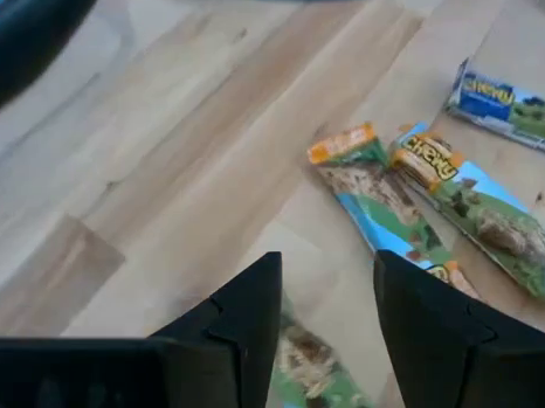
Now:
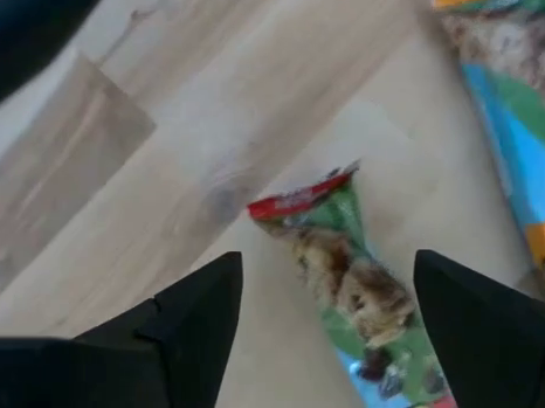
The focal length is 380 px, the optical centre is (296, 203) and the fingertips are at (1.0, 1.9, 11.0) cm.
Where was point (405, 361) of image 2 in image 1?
[338, 404]
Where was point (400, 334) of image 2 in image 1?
[330, 381]
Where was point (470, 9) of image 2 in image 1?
[333, 163]
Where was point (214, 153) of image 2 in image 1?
[171, 276]
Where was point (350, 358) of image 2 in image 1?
out of view
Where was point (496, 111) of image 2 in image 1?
[362, 218]
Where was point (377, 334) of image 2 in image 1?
[313, 385]
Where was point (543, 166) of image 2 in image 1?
[398, 248]
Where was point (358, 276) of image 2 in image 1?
[291, 338]
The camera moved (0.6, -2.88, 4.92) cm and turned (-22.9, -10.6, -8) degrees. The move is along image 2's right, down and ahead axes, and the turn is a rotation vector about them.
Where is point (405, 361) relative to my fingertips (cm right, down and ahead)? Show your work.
Same point in image 1: (338, 404)
Lens distortion: small
With the camera's turn undone = (338, 404) rotated by (22.9, 10.6, 8) degrees = (386, 247)
Shift in y = 247 - 361 = -114 px
Pixels from centre = 247 - 203 = 44 px
Depth = (focal length * move down - pixels from centre * move ahead) / shift = (380 * (-2.88) - 44 * 4.92) / (-114) = (-1094.4 - 216.48) / (-114) = -1310.88 / (-114) = 11.5 cm
Right of the camera = (x - centre x) * depth / focal length = (405 - 296) * 11.5 / 380 = 3.3 cm
Down from the camera = (y - centre y) * depth / focal length = (361 - 203) * 11.5 / 380 = 4.8 cm
From the fingertips = (right, down, depth) - fingertips = (3.3, 4.8, 11.5) - (1.0, 1.9, 11.0) = (2.3, 2.9, 0.5) cm
Is that point where the fingertips would close? no
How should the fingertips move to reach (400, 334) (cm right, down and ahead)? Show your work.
Same point in image 1: (330, 381)
Lens distortion: small
With the camera's turn undone = (330, 381) rotated by (22.9, 10.6, 8) degrees = (383, 228)
Shift in y = 228 - 334 = -106 px
Pixels from centre = 228 - 203 = 25 px
Depth = (focal length * move down - pixels from centre * move ahead) / shift = (380 * (-2.88) - 25 * 4.92) / (-106) = (-1094.4 - 123) / (-106) = -1217.4 / (-106) = 11.5 cm
Right of the camera = (x - centre x) * depth / focal length = (400 - 296) * 11.5 / 380 = 3.1 cm
Down from the camera = (y - centre y) * depth / focal length = (334 - 203) * 11.5 / 380 = 4.0 cm
From the fingertips = (right, down, depth) - fingertips = (3.1, 4.0, 11.5) - (1.0, 1.9, 11.0) = (2.1, 2.1, 0.5) cm
Is that point where the fingertips would close? no
